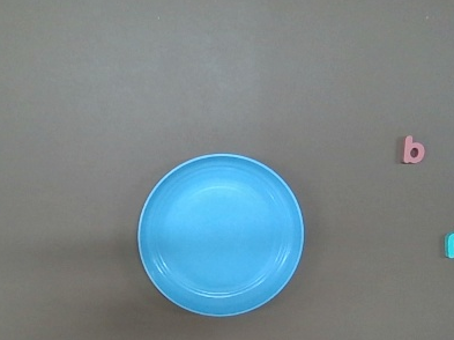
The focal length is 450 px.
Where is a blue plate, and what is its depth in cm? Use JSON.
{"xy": [221, 228], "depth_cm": 54.8}
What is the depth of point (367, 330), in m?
0.588
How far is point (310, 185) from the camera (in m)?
0.548
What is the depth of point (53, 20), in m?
0.502
